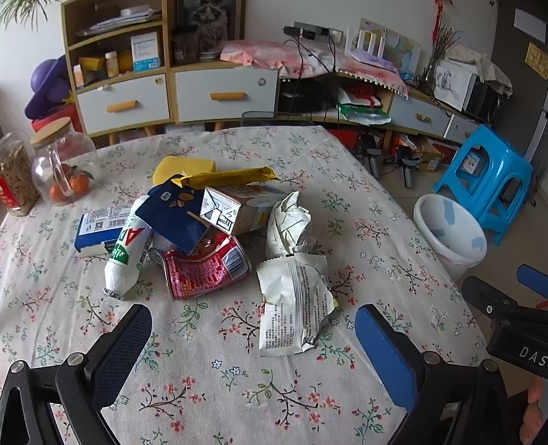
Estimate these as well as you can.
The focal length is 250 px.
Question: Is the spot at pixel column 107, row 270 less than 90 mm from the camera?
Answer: No.

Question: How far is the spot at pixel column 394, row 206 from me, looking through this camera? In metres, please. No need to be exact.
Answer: About 0.40 m.

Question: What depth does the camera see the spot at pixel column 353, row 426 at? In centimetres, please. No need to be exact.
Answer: About 16 cm.

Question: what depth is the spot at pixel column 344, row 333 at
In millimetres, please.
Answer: About 231 mm.

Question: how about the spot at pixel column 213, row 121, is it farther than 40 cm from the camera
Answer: Yes.

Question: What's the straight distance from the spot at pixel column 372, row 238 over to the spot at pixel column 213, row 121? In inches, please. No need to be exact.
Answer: About 32 in.

